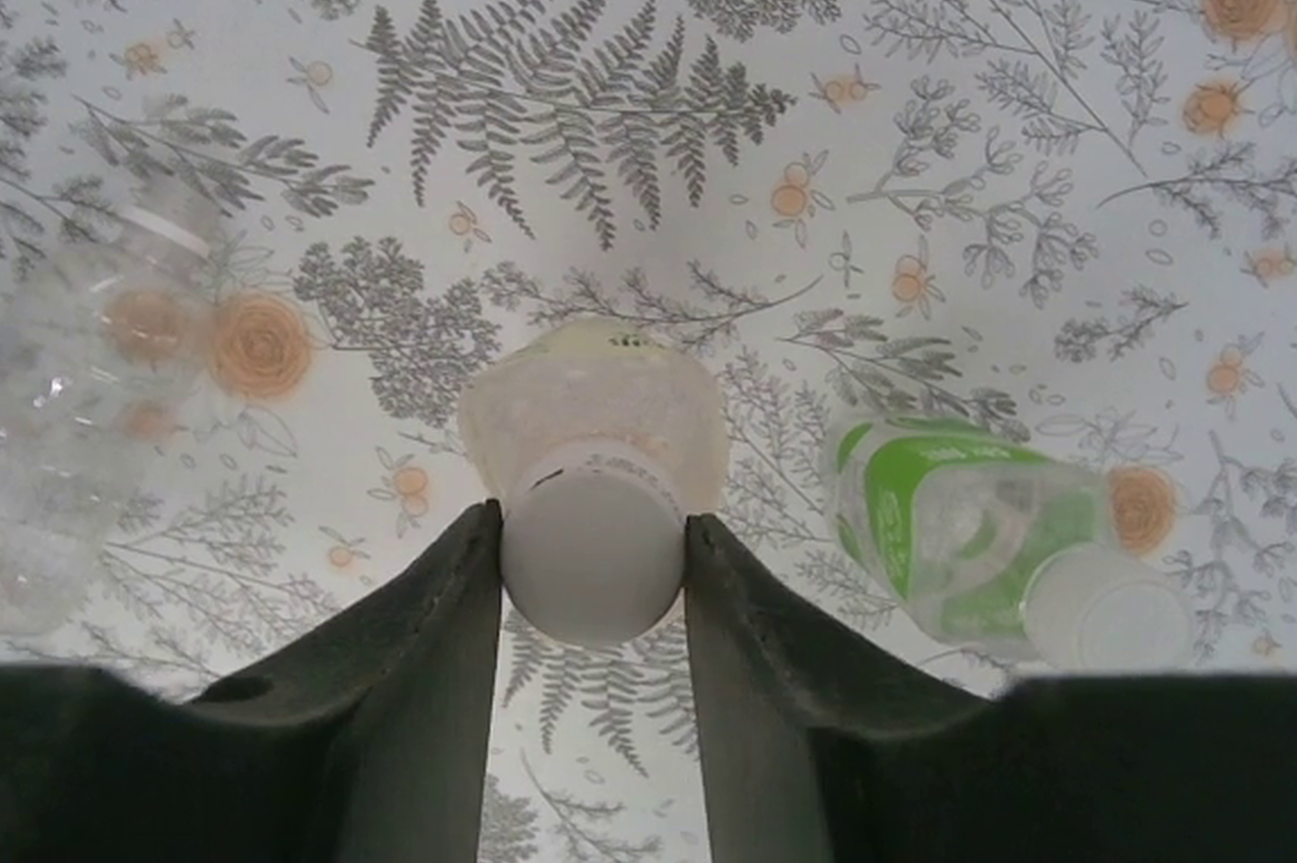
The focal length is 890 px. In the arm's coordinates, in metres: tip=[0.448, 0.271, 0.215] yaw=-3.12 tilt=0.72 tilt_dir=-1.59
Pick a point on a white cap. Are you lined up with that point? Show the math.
White cap: pixel (590, 563)
Spot straight below the gripper: (592, 526)
Offset right in the image ≈ 0.000 m
Offset up in the image ≈ -0.003 m
Image right, in the arm's axes = (cos(yaw), sin(yaw)) = (cos(-3.12), sin(-3.12)) = (-1.000, -0.022)
Image up, in the arm's axes = (-sin(yaw), cos(yaw)) = (0.022, -1.000)
Move = offset right × image right + offset up × image up = 0.000 × (-1.000, -0.022) + (-0.003) × (0.022, -1.000) = (0.000, 0.003) m
Goal = tip + move = (0.448, 0.271) + (0.000, 0.003) = (0.448, 0.274) m
Distance to move = √(0.000² + 0.003²) = 0.003 m
Lined up (within 0.02 m)? 0.003 < 0.02, so yes
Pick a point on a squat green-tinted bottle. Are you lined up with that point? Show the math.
Squat green-tinted bottle: pixel (956, 529)
Spot straight below the gripper: (592, 526)
Offset right in the image ≈ 0.105 m
Offset up in the image ≈ -0.027 m
Image right, in the arm's axes = (cos(yaw), sin(yaw)) = (cos(-3.12), sin(-3.12)) = (-1.000, -0.022)
Image up, in the arm's axes = (-sin(yaw), cos(yaw)) = (0.022, -1.000)
Move = offset right × image right + offset up × image up = 0.105 × (-1.000, -0.022) + (-0.027) × (0.022, -1.000) = (-0.106, 0.025) m
Goal = tip + move = (0.448, 0.271) + (-0.106, 0.025) = (0.342, 0.296) m
Distance to move = √((-0.106)² + 0.025²) = 0.109 m
Lined up (within 0.02 m)? 0.109 ≥ 0.02, so no
